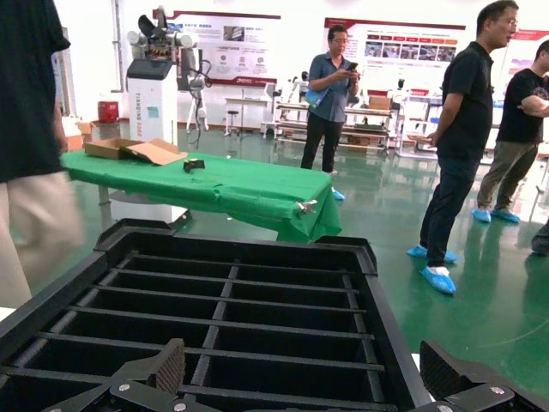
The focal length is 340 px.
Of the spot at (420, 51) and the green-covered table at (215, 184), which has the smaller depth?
the green-covered table at (215, 184)
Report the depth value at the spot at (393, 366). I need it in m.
around 0.26m
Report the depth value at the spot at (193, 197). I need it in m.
around 1.17m
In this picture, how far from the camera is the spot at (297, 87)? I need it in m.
around 6.40m
